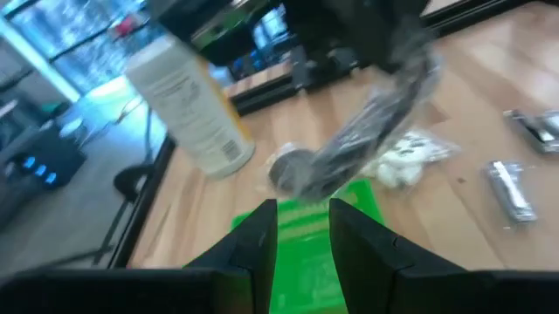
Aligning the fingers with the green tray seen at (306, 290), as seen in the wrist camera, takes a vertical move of 16.3 cm down.
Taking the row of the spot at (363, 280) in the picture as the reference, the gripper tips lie above it.
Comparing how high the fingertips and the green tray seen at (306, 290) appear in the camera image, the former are higher.
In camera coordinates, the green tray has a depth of 28.0 cm.
